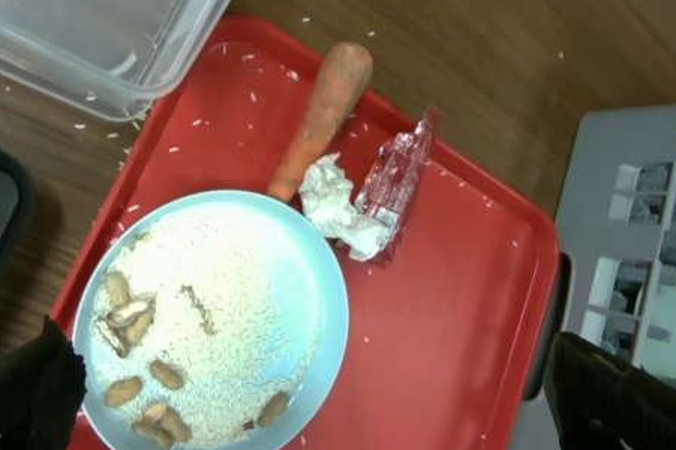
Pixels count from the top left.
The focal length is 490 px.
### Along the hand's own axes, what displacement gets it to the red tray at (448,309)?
11.9 centimeters right, 21.6 centimeters down and 26.8 centimeters forward.

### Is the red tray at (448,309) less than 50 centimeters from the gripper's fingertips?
Yes.

